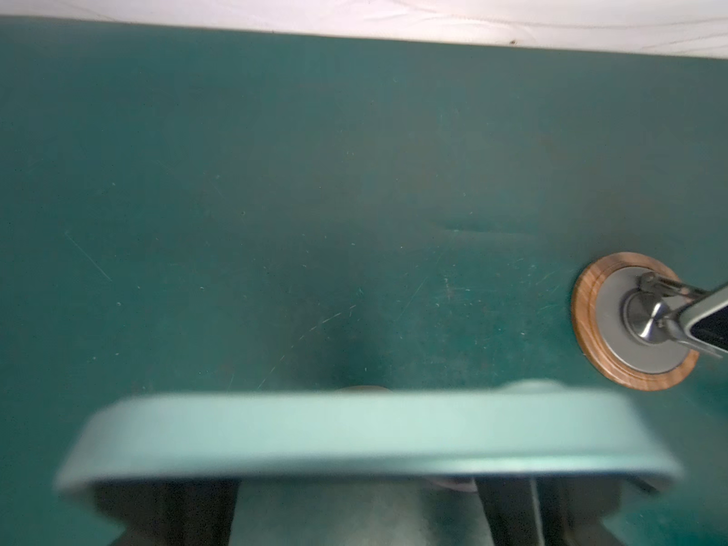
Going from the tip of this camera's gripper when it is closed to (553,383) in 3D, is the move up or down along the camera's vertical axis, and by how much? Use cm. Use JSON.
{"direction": "down", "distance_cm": 2.6}

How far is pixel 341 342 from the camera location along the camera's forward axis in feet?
0.73

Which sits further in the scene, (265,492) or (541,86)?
(541,86)

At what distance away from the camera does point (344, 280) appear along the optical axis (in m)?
0.23

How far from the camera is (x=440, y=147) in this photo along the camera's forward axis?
0.26m

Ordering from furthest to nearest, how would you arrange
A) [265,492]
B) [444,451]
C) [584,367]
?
1. [584,367]
2. [265,492]
3. [444,451]

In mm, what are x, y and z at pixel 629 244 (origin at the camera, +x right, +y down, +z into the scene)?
(211, -21, 247)

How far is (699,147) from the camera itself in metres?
0.27

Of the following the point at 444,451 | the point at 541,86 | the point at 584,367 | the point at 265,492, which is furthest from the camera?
the point at 541,86

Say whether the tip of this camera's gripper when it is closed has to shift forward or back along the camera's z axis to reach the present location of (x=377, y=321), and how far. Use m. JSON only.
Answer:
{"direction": "forward", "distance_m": 0.132}

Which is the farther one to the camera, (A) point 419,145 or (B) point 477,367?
(A) point 419,145

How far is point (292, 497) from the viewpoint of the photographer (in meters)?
0.20

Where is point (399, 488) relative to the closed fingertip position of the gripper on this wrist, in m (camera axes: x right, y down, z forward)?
(0.026, 0.085, 0.112)

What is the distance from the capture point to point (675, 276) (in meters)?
0.24

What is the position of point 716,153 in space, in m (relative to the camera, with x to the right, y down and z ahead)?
(0.303, -0.096, 0.265)

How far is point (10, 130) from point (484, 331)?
0.41 meters

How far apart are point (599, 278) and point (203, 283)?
294mm

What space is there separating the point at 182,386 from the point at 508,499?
218mm

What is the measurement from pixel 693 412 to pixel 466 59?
1.021ft

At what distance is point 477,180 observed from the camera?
0.825 ft

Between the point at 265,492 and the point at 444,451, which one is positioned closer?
the point at 444,451

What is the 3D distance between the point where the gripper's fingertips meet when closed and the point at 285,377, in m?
0.14

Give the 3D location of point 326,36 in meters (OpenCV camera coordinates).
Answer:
(-0.034, -0.199, 0.270)

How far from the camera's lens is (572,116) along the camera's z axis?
0.27 metres

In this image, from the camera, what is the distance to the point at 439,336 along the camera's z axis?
0.746ft

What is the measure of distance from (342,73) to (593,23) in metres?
0.23

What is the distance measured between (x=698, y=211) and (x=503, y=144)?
0.17 meters
